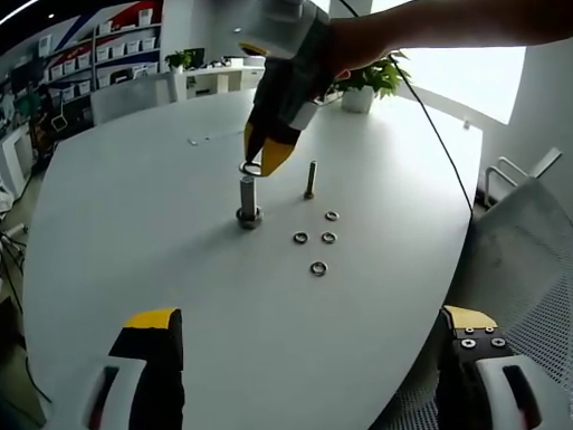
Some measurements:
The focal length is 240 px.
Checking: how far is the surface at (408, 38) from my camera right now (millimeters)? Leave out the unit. 163
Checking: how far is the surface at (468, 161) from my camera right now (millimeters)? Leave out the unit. 629
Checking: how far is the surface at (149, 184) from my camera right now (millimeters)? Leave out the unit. 376
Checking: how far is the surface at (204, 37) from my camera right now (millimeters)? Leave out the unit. 3821
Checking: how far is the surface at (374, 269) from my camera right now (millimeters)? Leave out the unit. 261
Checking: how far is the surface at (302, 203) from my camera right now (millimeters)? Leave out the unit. 356
